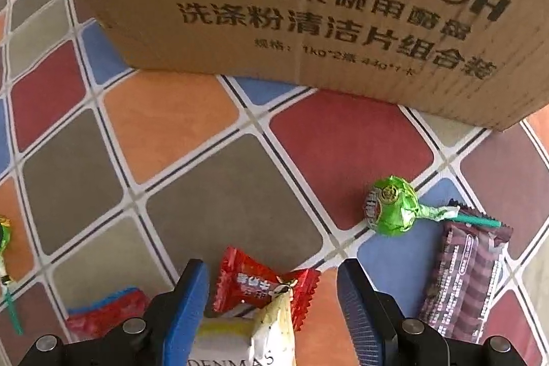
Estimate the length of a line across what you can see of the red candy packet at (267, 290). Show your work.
Physical span ~ 4.0 cm
Edges: (218, 277), (310, 302)
Span in the image = sqrt((310 - 218)**2 + (302 - 277)**2) = 95 px
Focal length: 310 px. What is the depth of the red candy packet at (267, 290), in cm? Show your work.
Distance = focal length * physical span / span in the image = 310 * 4.0 / 95 = 13.1 cm
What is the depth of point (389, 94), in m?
0.145
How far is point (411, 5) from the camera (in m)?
0.085
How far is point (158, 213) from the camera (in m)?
0.147
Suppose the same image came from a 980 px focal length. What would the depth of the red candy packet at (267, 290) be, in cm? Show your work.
Distance = focal length * physical span / span in the image = 980 * 4.0 / 95 = 41.3 cm
